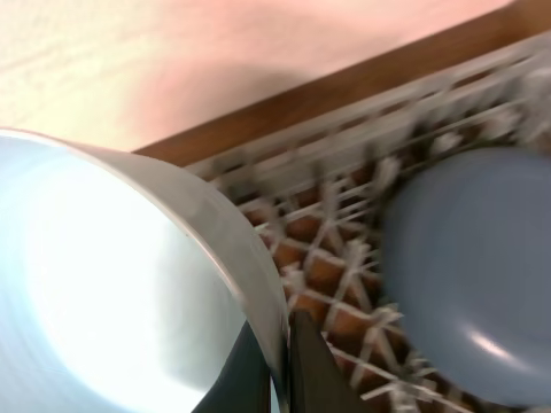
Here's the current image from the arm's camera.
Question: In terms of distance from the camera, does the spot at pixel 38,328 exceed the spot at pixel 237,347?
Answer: yes

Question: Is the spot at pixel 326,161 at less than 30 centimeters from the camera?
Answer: no

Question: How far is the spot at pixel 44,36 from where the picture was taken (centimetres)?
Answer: 29.2 centimeters

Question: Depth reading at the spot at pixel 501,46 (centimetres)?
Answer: 43.9 centimeters

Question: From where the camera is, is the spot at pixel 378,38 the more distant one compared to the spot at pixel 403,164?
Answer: yes

